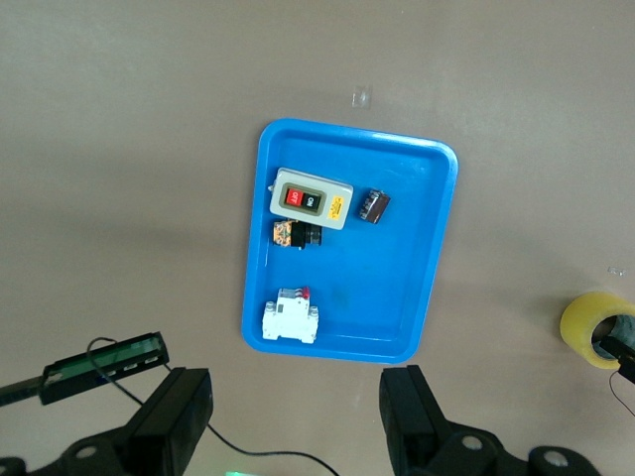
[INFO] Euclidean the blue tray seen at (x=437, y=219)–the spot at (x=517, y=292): 0.194 m
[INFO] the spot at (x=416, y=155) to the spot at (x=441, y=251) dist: 0.148 m
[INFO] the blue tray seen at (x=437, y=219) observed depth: 0.528 m
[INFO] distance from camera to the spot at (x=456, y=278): 0.583 m
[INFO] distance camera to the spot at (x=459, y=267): 0.578 m
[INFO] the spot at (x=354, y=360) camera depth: 0.583 m
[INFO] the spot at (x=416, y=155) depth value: 0.524 m
